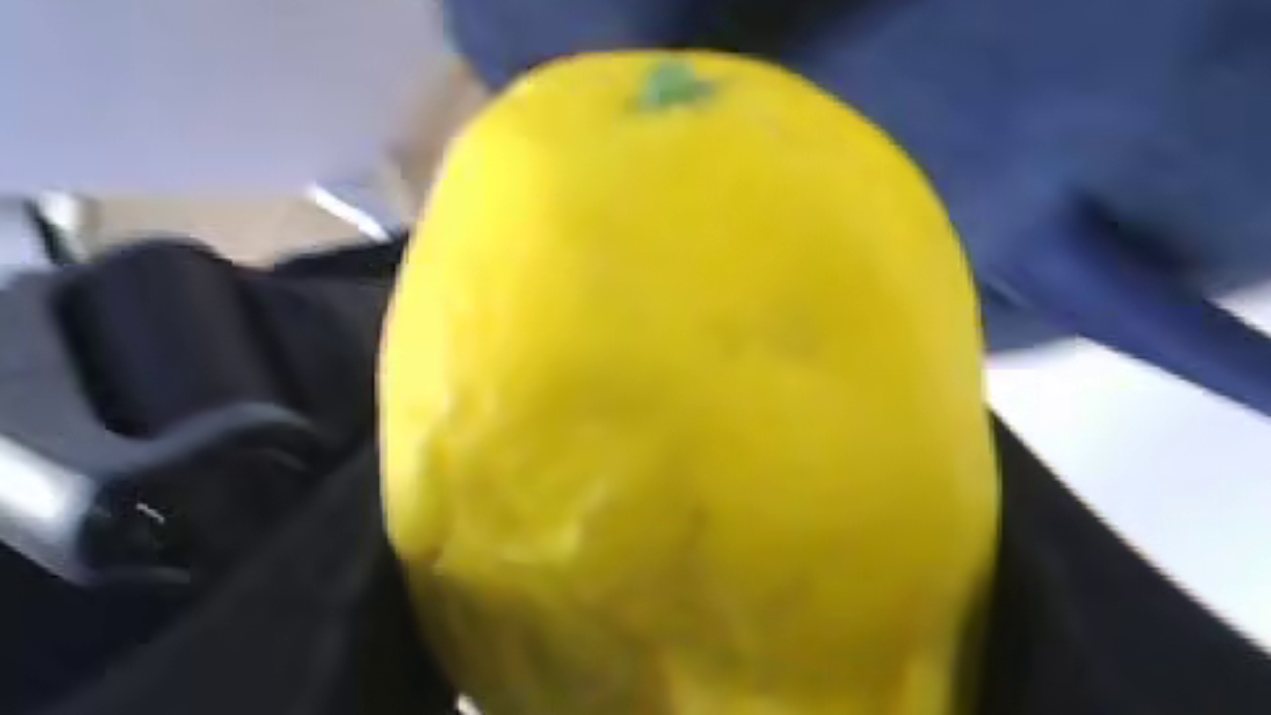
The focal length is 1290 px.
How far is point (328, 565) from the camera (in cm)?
8.7
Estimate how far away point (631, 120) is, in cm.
8.7
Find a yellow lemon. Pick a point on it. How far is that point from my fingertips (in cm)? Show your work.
Where the fingertips would meet: pixel (689, 486), depth ≈ 12.1 cm
Yellow lemon: pixel (692, 499), depth ≈ 8.1 cm
Forward = object depth - fingertip depth = 8.1 - 12.1 = -4.0 cm
Right of the fingertips ≈ 0.1 cm
Down from the fingertips ≈ -0.8 cm
Total distance = √(forward² + right² + down²) = √((-4.0)² + 0.1² + (-0.8)²) = 4.1 cm
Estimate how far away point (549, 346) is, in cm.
8.1
